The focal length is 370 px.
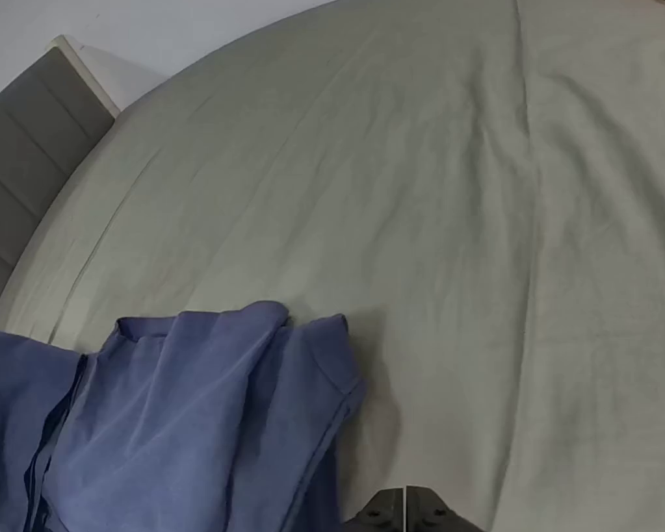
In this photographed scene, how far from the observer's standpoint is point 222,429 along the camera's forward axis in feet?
0.57

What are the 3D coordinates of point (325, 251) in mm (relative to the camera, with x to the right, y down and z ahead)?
(-4, -9, 237)

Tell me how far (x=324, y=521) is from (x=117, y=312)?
27.3 cm

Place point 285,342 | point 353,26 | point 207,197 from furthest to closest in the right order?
point 353,26
point 207,197
point 285,342

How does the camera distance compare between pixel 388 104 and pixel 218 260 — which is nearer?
pixel 218 260

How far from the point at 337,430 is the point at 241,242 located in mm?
172

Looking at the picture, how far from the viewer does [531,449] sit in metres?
0.12

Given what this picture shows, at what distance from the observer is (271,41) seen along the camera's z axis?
0.71 metres

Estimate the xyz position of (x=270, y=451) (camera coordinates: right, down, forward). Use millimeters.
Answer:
(-32, 86, 160)

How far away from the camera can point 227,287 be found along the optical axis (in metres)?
0.26

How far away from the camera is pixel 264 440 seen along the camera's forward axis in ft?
0.54

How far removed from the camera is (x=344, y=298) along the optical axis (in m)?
0.21

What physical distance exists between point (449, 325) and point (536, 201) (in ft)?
0.32

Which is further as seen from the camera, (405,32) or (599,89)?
(405,32)

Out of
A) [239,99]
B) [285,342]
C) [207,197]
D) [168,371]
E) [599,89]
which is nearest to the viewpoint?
[285,342]

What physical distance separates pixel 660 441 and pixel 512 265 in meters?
0.11

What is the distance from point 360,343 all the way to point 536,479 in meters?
0.11

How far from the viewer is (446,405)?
0.487 feet

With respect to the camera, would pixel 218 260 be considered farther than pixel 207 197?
No

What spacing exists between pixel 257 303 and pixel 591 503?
0.21m

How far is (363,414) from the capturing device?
0.532 feet

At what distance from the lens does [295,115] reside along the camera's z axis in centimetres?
38.8

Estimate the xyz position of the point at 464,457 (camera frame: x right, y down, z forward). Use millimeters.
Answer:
(54, 79, 131)
